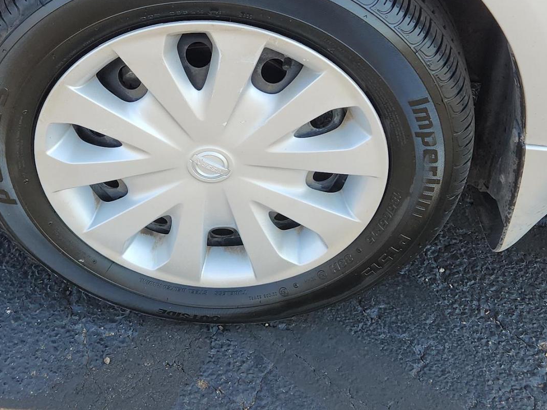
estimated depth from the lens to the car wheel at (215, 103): 114.2 centimeters
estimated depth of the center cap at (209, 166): 119.0 centimeters
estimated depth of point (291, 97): 114.0 centimeters
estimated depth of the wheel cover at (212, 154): 118.1 centimeters
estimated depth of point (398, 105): 112.6 centimeters
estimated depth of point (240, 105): 115.0 centimeters
